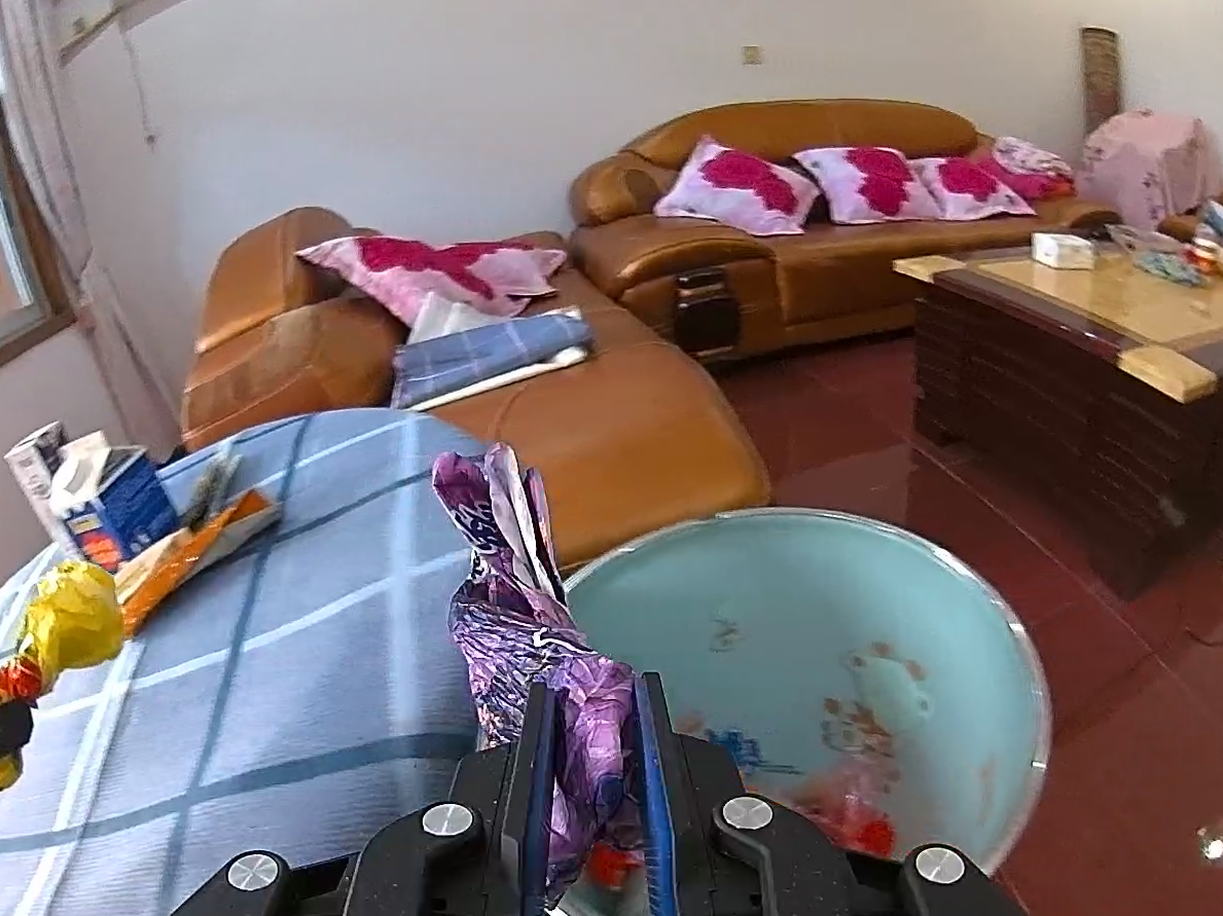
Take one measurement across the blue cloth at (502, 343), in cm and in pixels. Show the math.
Physical span ≈ 37.0 cm
Opposite edges: (395, 380), (578, 317)
Span in the image = √((578 - 395)² + (380 - 317)²) = 194 px
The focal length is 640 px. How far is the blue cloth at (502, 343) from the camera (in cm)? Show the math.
Distance from the camera = focal length × physical span / span in the image = 640 × 37.0 / 194 = 122.1 cm
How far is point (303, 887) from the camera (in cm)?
6.5
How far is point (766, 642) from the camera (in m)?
0.346
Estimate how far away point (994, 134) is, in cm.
242.3
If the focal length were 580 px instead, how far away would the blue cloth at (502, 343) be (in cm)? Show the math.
Distance from the camera = focal length × physical span / span in the image = 580 × 37.0 / 194 = 110.6 cm
